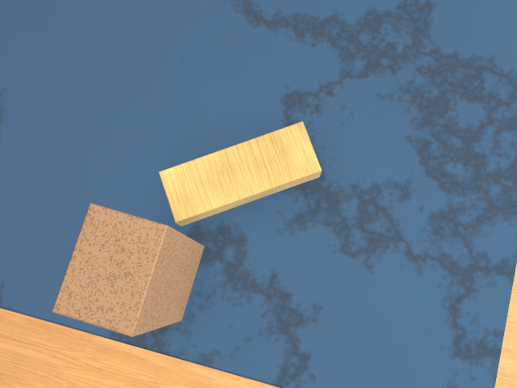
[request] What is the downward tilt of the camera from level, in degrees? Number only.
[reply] 79
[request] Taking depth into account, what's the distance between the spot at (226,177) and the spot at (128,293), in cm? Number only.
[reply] 16.4
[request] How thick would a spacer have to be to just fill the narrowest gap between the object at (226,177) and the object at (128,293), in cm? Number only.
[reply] 1.1
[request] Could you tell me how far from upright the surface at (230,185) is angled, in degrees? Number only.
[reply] 90
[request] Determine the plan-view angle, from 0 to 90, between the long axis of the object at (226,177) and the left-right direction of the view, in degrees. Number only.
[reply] 20
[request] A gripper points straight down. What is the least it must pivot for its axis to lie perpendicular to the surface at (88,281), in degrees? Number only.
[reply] 0
